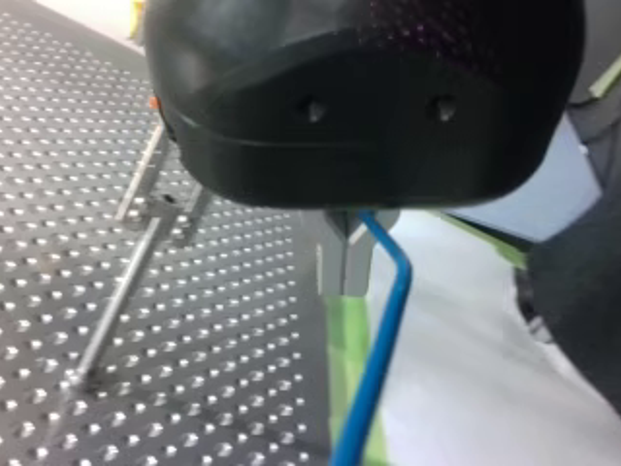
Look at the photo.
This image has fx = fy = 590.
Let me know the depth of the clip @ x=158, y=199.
9.7 in
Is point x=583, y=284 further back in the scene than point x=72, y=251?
yes
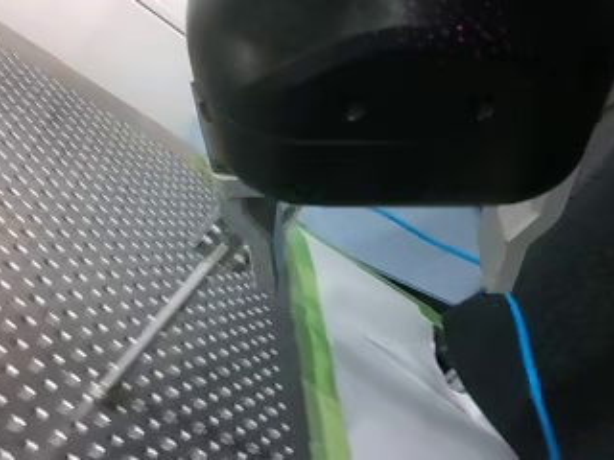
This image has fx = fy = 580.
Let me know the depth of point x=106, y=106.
25.8 in
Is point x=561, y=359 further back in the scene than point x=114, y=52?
no
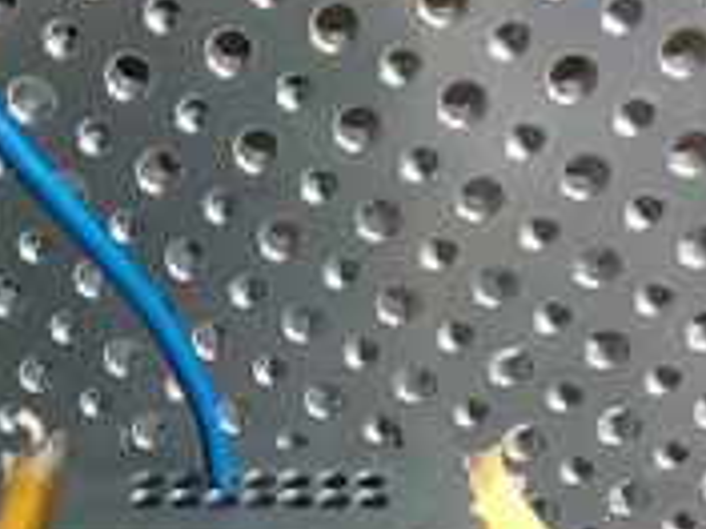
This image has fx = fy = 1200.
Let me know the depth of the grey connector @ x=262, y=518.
4.4 in
